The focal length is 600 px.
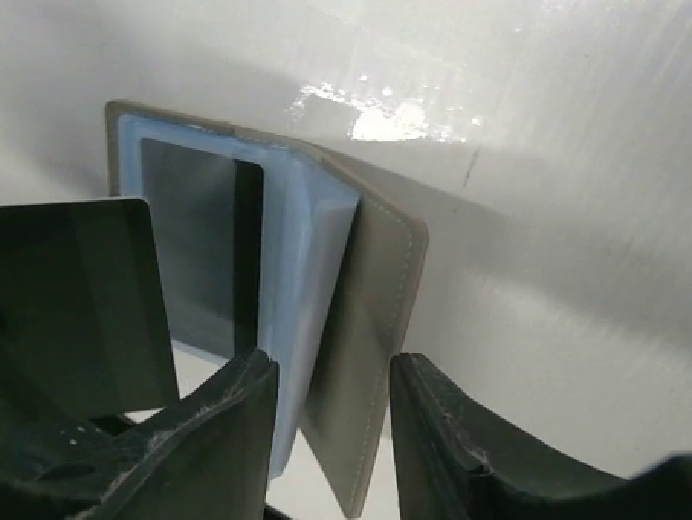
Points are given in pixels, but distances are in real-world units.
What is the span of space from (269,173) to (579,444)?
14.4 centimetres

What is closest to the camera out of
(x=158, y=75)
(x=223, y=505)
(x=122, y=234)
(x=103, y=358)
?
(x=223, y=505)

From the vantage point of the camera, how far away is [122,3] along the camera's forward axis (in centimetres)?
21.6

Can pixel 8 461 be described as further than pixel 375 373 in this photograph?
Yes

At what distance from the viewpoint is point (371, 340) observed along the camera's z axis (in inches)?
6.69

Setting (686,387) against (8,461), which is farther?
(8,461)

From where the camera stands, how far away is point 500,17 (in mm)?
170

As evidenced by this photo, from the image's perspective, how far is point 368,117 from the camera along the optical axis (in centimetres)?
19.5

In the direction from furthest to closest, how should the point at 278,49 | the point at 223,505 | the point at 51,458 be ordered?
1. the point at 51,458
2. the point at 278,49
3. the point at 223,505

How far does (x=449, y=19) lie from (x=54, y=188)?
0.185 meters

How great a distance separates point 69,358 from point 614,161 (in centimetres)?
16.6

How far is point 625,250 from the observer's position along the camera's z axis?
0.179 m

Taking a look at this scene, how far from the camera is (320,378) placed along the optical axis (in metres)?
0.199

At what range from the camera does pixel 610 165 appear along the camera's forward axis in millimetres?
172

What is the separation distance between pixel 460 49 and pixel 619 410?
127mm

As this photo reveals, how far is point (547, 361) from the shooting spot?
0.201 m

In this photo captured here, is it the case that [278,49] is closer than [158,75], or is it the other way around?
[278,49]

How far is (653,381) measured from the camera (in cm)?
18.9

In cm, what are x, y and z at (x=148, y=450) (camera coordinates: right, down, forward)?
(-2.7, 2.6, 8.0)

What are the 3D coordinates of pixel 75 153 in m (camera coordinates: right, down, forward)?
(-0.113, -0.044, 0.251)

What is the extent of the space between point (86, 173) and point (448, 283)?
0.159 m

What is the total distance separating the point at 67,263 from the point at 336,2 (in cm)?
11.0

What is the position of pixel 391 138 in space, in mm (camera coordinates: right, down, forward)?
(15, -39, 195)
